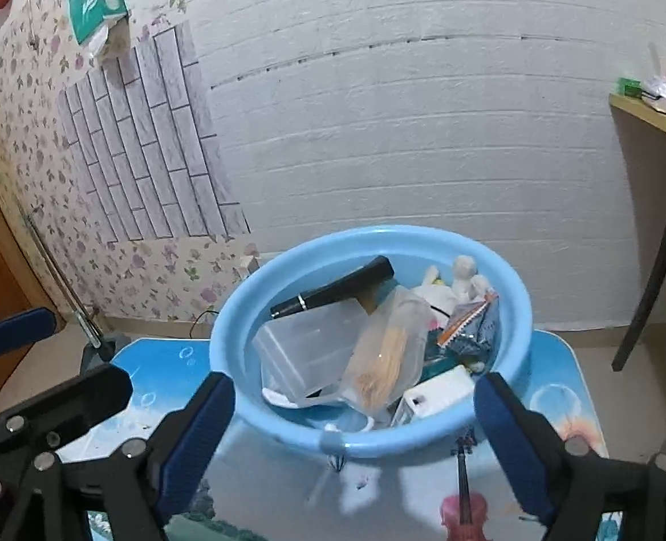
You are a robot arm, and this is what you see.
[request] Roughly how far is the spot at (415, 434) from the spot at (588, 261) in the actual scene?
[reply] 0.811 m
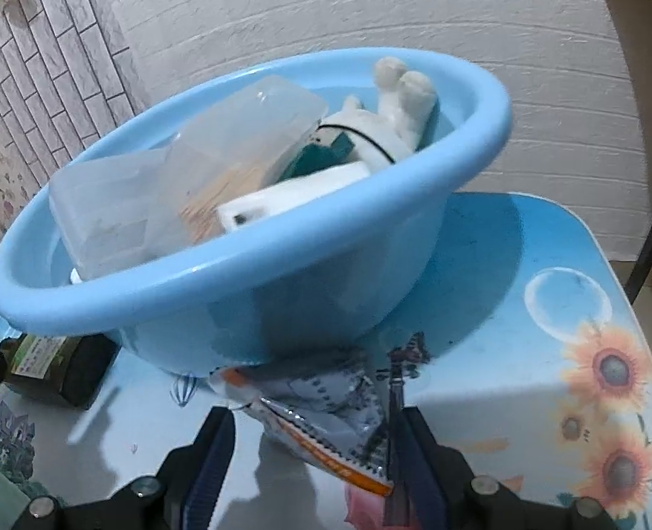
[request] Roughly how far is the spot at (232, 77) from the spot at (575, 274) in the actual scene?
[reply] 0.266 m
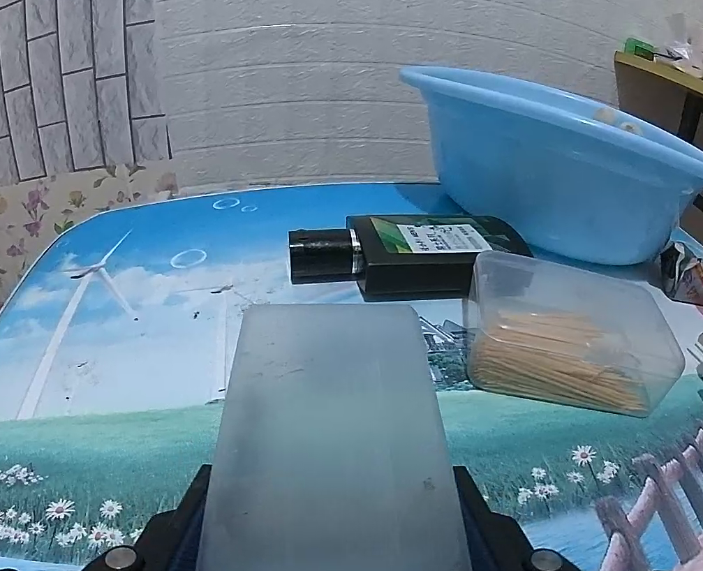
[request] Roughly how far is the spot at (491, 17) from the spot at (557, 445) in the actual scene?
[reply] 0.797 m
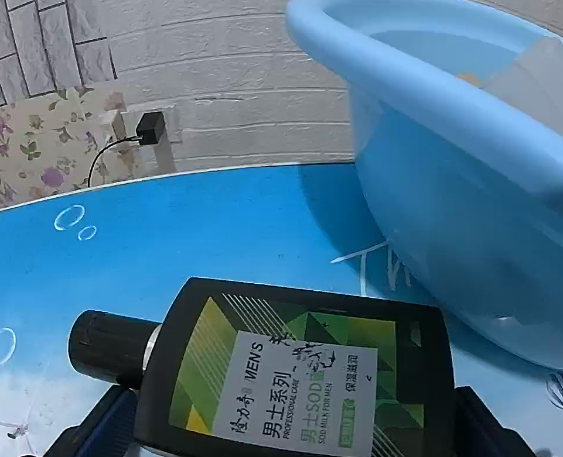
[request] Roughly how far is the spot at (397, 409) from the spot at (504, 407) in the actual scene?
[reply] 0.057 m
